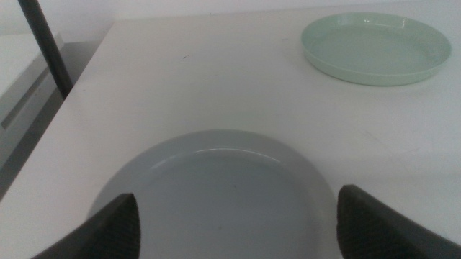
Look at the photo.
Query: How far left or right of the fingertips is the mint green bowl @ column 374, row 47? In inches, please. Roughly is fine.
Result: 8 right
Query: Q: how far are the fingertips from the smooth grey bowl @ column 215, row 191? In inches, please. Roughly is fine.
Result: 6
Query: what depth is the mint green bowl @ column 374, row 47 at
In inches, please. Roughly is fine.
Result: 19
